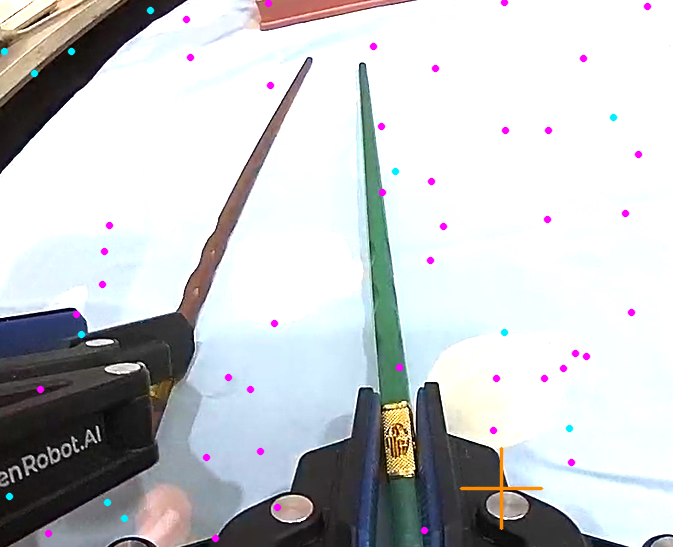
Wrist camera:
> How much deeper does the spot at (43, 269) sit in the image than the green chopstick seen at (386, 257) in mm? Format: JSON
{"result_mm": 77}
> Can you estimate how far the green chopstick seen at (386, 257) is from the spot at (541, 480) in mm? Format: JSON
{"result_mm": 82}
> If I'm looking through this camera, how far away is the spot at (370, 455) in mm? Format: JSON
{"result_mm": 96}
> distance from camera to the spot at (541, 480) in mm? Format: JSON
{"result_mm": 106}
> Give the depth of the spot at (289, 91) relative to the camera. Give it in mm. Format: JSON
{"result_mm": 273}
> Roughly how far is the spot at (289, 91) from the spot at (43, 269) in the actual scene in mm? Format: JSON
{"result_mm": 159}
